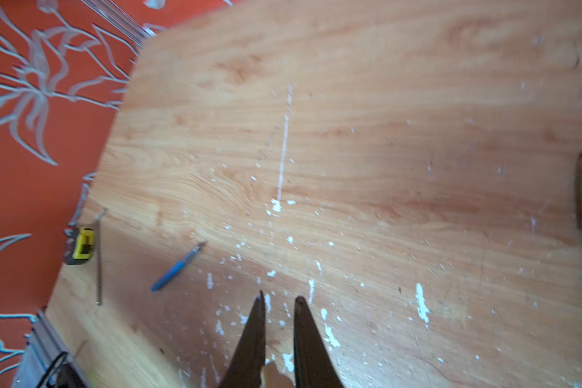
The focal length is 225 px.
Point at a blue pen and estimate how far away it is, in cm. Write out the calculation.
Location: (178, 265)
Edge pixels: (152, 291), (205, 242)
Size in pixels = √((205 − 152)² + (291 − 242)²) = 72 px
Actual size ≈ 11.7 cm
Depth = focal length × actual size ÷ size in pixels = 225 × 11.7 ÷ 72 = 36.6 cm
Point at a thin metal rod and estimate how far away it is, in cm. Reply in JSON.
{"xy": [98, 262], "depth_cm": 46.8}
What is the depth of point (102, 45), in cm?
61.3
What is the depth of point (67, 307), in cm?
48.5
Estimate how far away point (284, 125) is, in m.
0.321
